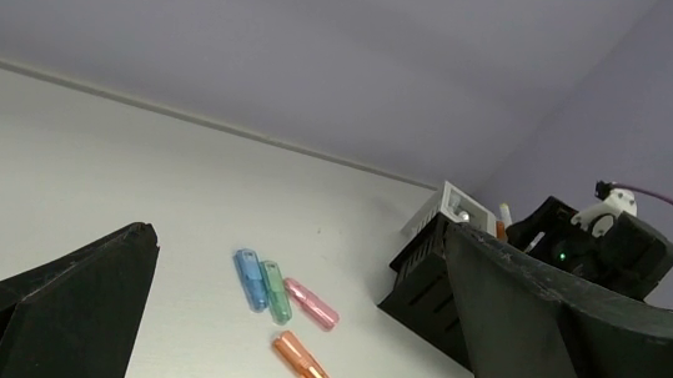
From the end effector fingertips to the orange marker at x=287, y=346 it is 17.0 in.
